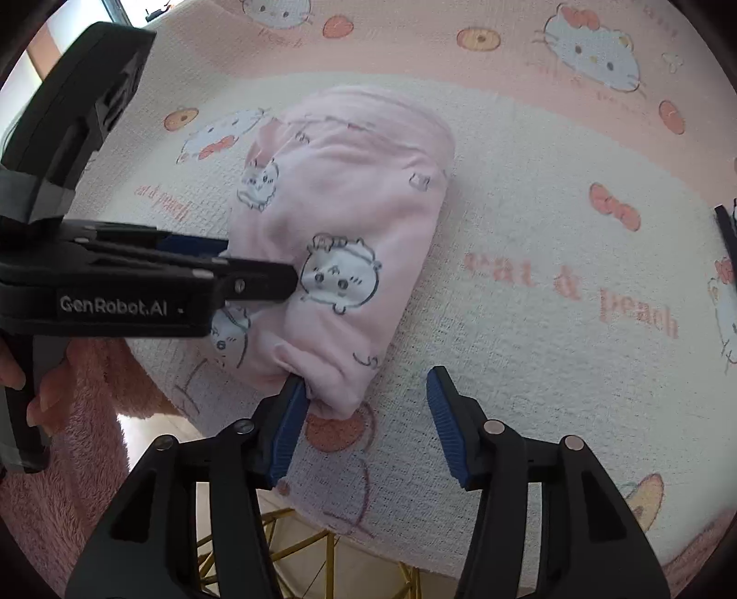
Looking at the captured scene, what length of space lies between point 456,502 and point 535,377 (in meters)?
0.062

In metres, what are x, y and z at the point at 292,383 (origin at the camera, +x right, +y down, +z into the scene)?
(-0.026, 0.028, 0.096)

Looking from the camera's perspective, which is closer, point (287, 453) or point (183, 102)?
point (287, 453)

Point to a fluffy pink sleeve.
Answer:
[92,443]

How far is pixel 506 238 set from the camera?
5.20 inches

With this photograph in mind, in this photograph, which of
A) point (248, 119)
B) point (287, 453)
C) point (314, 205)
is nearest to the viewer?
point (287, 453)

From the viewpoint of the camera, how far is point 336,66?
0.901 ft

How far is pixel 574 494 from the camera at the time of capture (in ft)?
0.142

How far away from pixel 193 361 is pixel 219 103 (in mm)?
393

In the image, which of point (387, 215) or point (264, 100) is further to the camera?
point (264, 100)

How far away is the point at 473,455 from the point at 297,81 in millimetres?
400

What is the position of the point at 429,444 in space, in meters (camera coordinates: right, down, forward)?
(0.026, 0.057, 0.103)

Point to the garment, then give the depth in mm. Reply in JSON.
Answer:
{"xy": [350, 221], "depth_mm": 108}

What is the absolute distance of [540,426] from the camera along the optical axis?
9.5 cm

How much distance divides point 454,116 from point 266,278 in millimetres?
195

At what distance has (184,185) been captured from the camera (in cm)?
21.0

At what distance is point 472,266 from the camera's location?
13.0 cm

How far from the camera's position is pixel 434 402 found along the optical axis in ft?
0.327

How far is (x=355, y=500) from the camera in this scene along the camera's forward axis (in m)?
0.097
